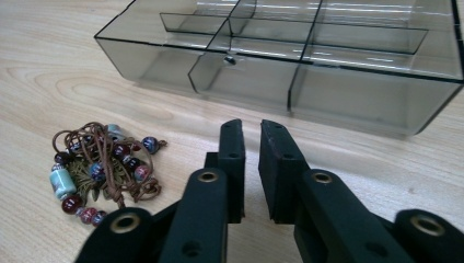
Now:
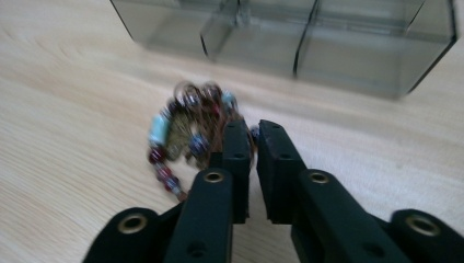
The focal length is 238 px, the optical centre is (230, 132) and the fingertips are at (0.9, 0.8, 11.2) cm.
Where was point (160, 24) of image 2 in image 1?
[151, 63]
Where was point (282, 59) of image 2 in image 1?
[276, 94]
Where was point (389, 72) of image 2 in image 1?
[394, 109]
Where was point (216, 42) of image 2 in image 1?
[207, 78]
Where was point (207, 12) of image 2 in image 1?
[197, 49]
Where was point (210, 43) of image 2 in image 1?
[200, 79]
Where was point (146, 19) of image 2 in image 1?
[135, 57]
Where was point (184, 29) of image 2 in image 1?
[174, 66]
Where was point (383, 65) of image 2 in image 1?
[388, 101]
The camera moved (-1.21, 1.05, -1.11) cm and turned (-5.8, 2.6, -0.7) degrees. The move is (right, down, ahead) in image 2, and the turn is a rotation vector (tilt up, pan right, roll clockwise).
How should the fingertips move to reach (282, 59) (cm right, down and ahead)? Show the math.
Match in image 1: (276, 94)
Lens distortion: small
Without the rotation = (276, 94) rotated by (5.8, -2.6, 0.7) degrees = (266, 70)
Disparity in x = 266 - 282 = -16 px
Pixels from centre = 266 - 230 = 36 px
Depth = (focal length * move right - pixels from centre * move ahead) / disparity = (238 * (-1.21) - 36 * (-1.11)) / (-16) = (-287.98 - (-39.96)) / (-16) = -248.02 / (-16) = 15.5 cm
Right of the camera = (x - centre x) * depth / focal length = (282 - 230) * 15.5 / 238 = 3.4 cm
Down from the camera = (y - centre y) * depth / focal length = (59 - 132) * 15.5 / 238 = -4.8 cm
From the fingertips = (right, down, depth) - fingertips = (3.4, -4.8, 15.5) - (0.9, 0.8, 11.2) = (2.5, -5.6, 4.3) cm
Is that point where the fingertips would close? no
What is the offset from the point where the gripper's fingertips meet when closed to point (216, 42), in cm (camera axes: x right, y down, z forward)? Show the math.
Match in image 1: (207, 78)
Lens distortion: small
Without the rotation = (207, 78) rotated by (5.8, -2.6, 0.7) degrees = (196, 51)
Disparity in x = 196 - 216 = -20 px
Pixels from centre = 196 - 230 = -34 px
Depth = (focal length * move right - pixels from centre * move ahead) / disparity = (238 * (-1.21) - (-34) * (-1.11)) / (-20) = (-287.98 - 37.74) / (-20) = -325.72 / (-20) = 16.3 cm
Right of the camera = (x - centre x) * depth / focal length = (216 - 230) * 16.3 / 238 = -1.0 cm
Down from the camera = (y - centre y) * depth / focal length = (42 - 132) * 16.3 / 238 = -6.2 cm
From the fingertips = (right, down, depth) - fingertips = (-1.0, -6.2, 16.3) - (0.9, 0.8, 11.2) = (-1.9, -7.0, 5.1) cm
Is that point where the fingertips would close? no
